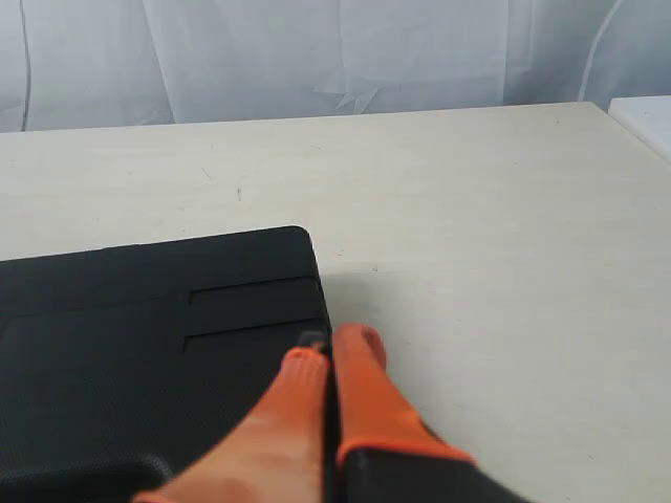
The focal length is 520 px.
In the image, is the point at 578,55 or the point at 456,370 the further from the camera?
the point at 578,55

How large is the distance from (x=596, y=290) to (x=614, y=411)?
0.11 metres

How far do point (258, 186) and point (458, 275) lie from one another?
236 millimetres

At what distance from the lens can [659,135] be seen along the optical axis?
58.2 centimetres

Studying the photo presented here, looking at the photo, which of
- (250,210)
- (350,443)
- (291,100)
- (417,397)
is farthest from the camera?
(291,100)

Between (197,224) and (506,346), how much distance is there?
0.29m

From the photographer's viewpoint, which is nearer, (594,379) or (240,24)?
(594,379)

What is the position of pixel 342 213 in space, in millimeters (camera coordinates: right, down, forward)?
(8, -17, 495)

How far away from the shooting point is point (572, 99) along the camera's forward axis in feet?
2.62

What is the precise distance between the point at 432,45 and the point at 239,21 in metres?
0.27

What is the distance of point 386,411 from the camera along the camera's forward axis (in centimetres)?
8.2

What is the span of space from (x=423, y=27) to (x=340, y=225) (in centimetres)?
39.4

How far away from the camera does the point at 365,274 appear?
0.42 m

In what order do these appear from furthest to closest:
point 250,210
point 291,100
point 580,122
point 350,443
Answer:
point 291,100
point 580,122
point 250,210
point 350,443

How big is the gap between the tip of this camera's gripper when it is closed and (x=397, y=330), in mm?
254

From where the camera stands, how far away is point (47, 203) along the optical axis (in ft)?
1.72

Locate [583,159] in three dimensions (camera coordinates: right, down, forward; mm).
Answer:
(269, -77, 562)

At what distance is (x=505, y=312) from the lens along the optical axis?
1.240 feet

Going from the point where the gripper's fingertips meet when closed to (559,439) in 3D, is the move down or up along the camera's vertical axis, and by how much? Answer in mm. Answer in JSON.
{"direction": "down", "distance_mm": 86}

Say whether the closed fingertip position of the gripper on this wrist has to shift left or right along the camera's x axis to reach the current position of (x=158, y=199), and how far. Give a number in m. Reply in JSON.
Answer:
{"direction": "left", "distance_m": 0.177}

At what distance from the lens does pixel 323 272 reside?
16.63 inches

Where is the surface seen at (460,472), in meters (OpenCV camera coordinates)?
(0.016, 0.030, 0.066)

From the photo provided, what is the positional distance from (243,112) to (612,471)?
0.66 m

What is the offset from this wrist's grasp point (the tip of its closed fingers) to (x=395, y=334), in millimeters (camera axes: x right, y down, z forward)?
(44, 41, 244)

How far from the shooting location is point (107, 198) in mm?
531

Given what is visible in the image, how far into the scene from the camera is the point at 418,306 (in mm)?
386

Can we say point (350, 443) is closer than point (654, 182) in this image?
Yes
